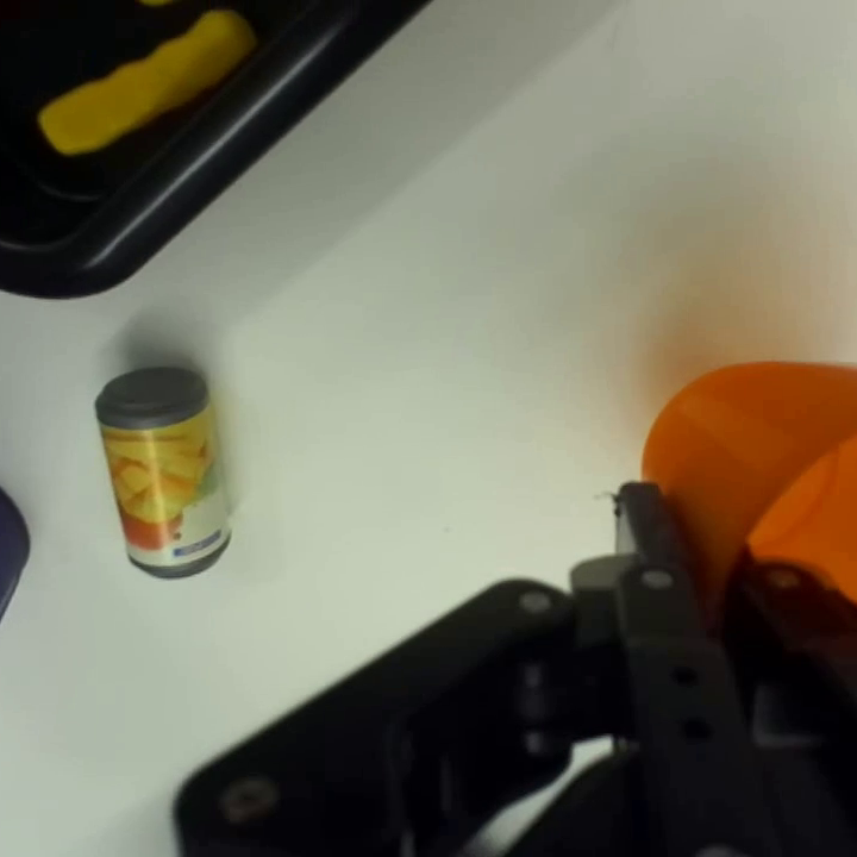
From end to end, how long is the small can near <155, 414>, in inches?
2.2
